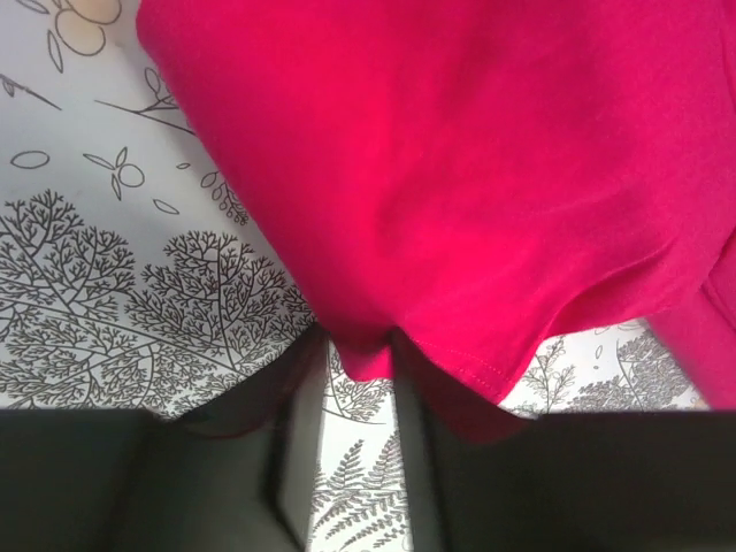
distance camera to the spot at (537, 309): 6.4 inches.
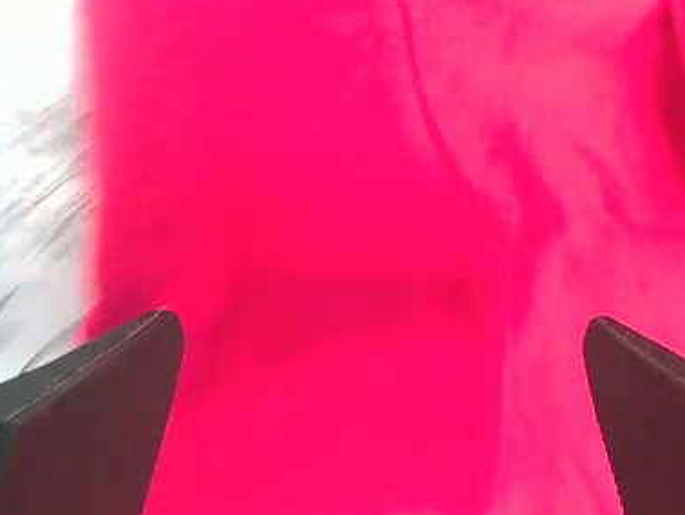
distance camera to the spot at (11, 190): 6.8 inches.
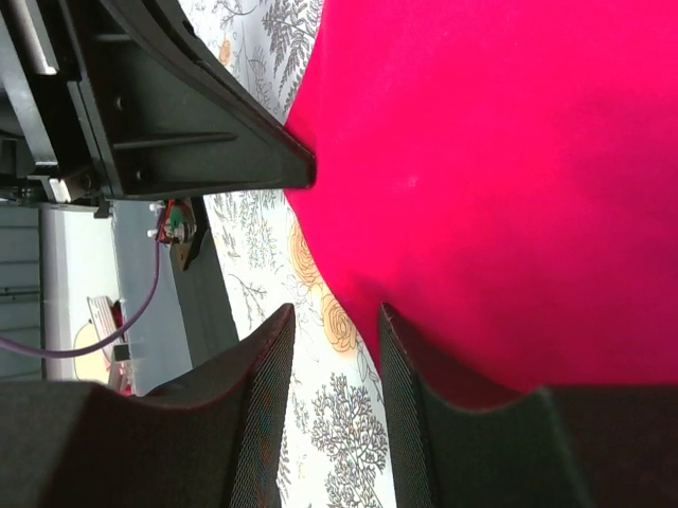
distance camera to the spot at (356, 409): 6.8 inches.
